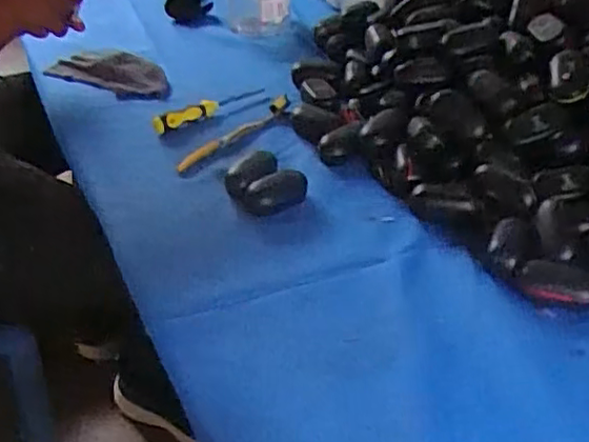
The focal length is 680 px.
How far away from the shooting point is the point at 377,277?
1.964 ft

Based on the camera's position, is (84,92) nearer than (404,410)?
No

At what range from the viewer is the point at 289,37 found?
1.02 meters

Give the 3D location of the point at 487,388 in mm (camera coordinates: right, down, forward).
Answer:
(142, 123, 505)

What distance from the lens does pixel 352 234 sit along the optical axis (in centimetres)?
65.2

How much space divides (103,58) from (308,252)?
0.50 m

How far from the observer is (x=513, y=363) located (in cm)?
51.7

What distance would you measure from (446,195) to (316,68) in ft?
1.08

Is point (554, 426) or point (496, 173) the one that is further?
point (496, 173)

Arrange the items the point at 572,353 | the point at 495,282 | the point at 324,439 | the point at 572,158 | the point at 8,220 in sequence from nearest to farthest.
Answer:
the point at 324,439 < the point at 572,353 < the point at 495,282 < the point at 572,158 < the point at 8,220

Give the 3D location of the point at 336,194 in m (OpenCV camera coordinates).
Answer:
(0.043, -0.028, 0.704)

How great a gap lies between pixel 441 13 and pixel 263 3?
0.30 metres

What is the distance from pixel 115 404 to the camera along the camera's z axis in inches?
48.05

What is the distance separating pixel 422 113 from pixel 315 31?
1.242 ft

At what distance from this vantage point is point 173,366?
52.1 cm

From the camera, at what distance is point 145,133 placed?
2.586 feet

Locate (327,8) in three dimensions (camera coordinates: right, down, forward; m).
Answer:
(0.053, -0.340, 1.094)

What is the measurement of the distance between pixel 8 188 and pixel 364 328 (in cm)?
62.2

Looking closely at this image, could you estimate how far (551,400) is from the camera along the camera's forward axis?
49.2 centimetres

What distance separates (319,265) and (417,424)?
17.9cm

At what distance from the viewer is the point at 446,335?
1.780ft

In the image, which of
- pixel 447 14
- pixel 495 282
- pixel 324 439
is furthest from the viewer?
pixel 447 14

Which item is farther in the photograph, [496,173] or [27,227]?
[27,227]
